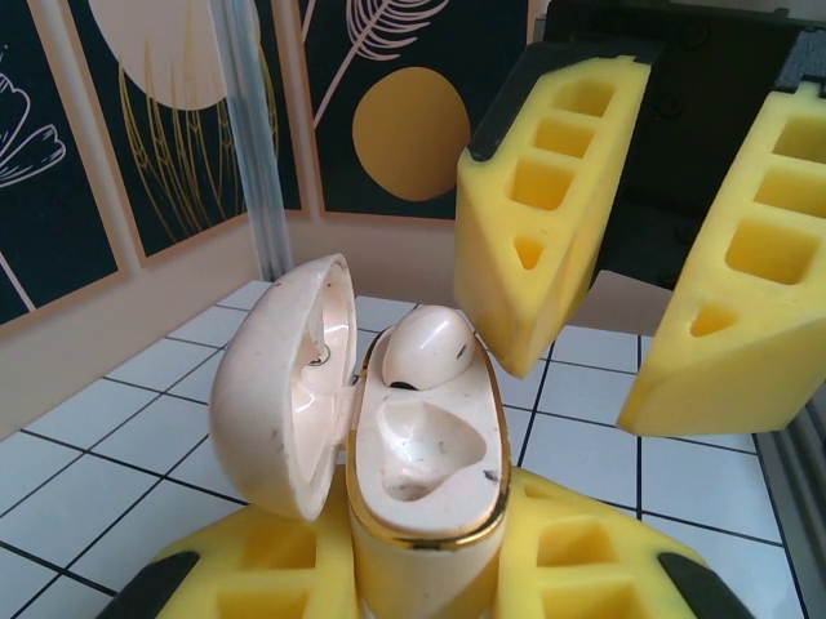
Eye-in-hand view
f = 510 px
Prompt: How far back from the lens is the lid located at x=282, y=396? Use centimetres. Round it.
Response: roughly 6 centimetres

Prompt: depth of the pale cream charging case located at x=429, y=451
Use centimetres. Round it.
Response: roughly 8 centimetres

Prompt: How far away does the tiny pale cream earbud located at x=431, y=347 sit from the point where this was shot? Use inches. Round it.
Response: roughly 3 inches

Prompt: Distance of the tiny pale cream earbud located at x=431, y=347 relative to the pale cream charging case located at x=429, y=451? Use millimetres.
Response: roughly 18 millimetres

